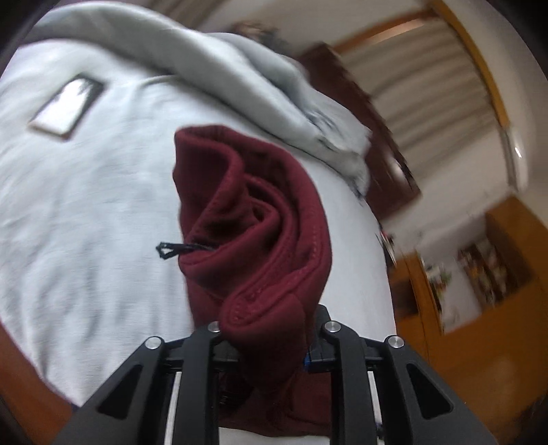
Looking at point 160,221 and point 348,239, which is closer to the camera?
point 160,221

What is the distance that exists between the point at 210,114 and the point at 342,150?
87.9cm

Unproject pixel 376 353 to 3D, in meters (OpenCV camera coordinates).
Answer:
(0.039, 0.046, 0.065)

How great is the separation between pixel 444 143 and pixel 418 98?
50.4 cm

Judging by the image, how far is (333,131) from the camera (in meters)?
1.034

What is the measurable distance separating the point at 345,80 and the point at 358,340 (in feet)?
6.422

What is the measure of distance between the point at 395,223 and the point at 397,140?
885 millimetres

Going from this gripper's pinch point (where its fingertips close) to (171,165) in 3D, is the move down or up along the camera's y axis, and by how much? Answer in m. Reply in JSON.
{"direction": "up", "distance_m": 0.135}

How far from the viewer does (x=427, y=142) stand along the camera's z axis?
1460 millimetres

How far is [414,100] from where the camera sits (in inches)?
49.79

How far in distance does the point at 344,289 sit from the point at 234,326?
64.9cm

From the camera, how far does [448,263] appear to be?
196.7cm

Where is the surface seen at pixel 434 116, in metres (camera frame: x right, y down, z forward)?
(1.439, -1.070, 1.272)

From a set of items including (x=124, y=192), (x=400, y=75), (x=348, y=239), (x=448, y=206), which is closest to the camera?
(x=124, y=192)

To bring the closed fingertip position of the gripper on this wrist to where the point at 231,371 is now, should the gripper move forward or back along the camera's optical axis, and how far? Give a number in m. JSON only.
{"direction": "back", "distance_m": 0.067}

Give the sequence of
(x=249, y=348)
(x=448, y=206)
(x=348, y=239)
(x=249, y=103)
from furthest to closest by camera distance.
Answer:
1. (x=448, y=206)
2. (x=348, y=239)
3. (x=249, y=103)
4. (x=249, y=348)

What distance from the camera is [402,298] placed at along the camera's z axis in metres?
1.871

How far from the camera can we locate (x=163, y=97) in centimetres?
30.0

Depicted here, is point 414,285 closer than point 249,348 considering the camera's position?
No

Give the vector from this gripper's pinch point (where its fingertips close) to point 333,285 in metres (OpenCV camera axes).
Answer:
(0.166, 0.115, 0.455)

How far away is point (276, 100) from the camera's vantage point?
0.602 metres

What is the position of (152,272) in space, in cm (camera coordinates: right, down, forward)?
(-12.8, 4.0, 18.8)

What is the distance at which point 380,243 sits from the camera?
155.8cm

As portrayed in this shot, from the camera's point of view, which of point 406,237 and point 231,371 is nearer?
point 231,371

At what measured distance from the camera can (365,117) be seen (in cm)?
150.9

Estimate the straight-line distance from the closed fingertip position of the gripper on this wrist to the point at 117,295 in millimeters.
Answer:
147

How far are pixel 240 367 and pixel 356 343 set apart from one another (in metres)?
0.043
